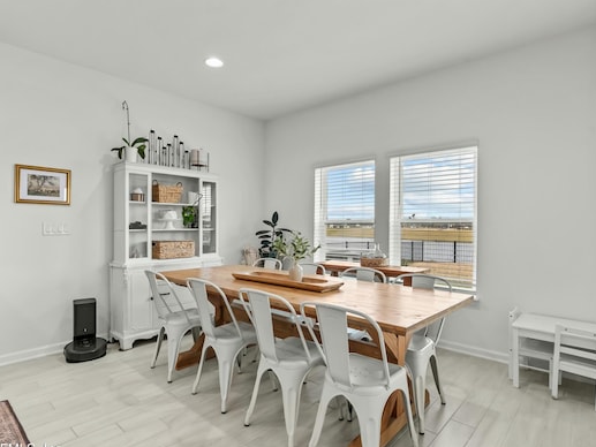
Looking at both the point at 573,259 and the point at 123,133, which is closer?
the point at 573,259

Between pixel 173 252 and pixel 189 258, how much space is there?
0.23m

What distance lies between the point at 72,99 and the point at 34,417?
3001 mm

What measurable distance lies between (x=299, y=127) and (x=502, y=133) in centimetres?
274

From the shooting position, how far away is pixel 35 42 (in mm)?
3361

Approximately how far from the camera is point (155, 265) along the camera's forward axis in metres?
4.02

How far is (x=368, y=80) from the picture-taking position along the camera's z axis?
13.3ft

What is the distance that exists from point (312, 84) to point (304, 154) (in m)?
1.11

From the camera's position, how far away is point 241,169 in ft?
17.8

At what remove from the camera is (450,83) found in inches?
145

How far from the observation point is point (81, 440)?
216cm

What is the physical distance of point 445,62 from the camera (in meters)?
3.61

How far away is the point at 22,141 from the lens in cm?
349

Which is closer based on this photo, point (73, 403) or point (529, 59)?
point (73, 403)

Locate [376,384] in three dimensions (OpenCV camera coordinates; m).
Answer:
(0.40, 0.82, 1.80)

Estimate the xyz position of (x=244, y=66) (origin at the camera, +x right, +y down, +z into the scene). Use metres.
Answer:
(-0.56, -1.67, 3.80)

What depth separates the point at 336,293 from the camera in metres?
2.59

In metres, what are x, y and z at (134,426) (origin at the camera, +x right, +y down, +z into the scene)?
(-1.04, 1.30, 2.29)

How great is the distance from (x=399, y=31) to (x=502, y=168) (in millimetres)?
1589

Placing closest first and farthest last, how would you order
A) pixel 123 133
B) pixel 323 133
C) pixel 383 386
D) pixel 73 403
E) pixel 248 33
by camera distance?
pixel 383 386 → pixel 73 403 → pixel 248 33 → pixel 123 133 → pixel 323 133

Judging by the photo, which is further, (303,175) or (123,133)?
(303,175)

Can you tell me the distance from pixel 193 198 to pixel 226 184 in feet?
2.49

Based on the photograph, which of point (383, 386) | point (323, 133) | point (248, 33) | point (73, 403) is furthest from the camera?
point (323, 133)
